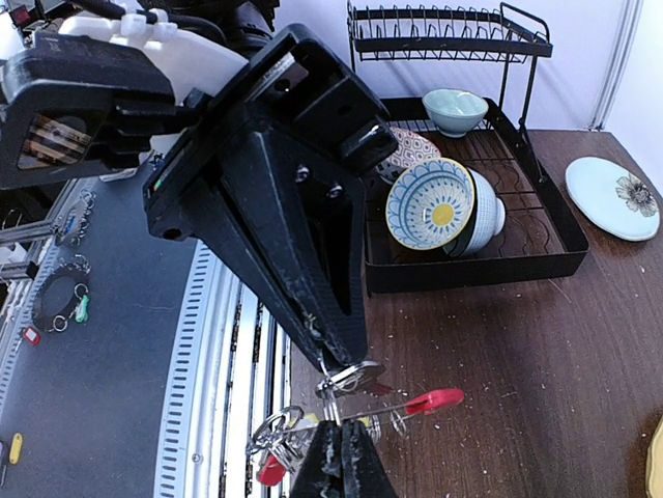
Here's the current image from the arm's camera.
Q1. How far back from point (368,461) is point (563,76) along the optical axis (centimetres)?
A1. 51.6 centimeters

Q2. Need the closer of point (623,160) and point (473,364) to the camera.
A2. Point (473,364)

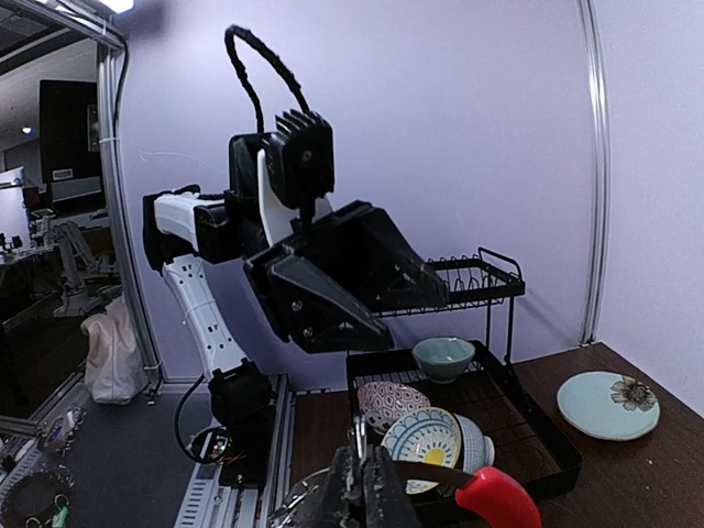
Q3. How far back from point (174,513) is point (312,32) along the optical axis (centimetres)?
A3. 19.8 centimeters

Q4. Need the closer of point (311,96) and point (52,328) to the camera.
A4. Point (311,96)

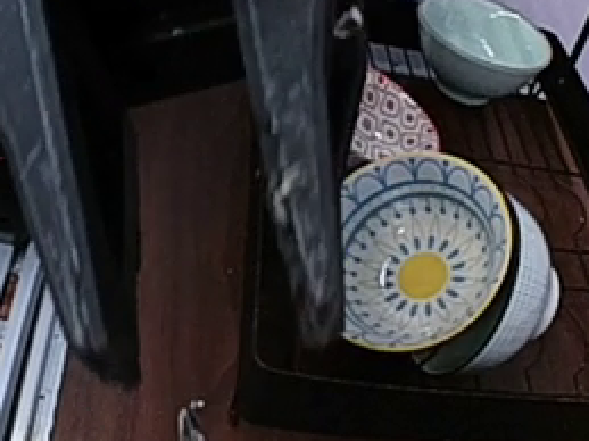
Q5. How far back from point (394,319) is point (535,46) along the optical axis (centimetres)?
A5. 16.7 centimeters

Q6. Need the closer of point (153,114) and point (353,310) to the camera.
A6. Point (353,310)

